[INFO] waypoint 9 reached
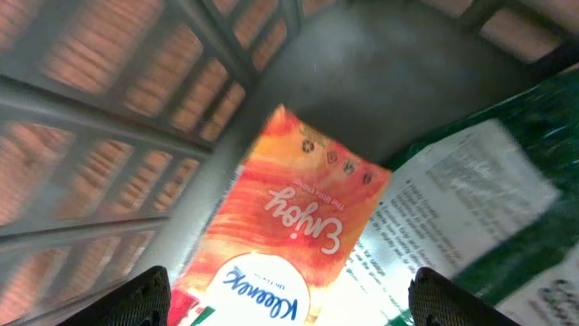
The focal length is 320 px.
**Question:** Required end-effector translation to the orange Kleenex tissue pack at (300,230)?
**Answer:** 6 millimetres to the right, 1 millimetre up, 25 millimetres forward

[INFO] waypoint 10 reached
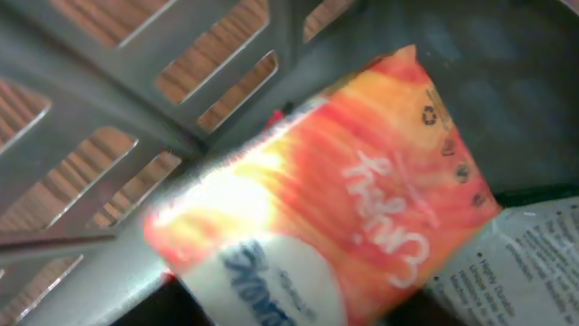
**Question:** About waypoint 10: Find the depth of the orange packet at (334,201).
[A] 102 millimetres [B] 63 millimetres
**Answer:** B

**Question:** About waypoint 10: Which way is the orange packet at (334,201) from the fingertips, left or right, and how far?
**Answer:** 10 millimetres to the right

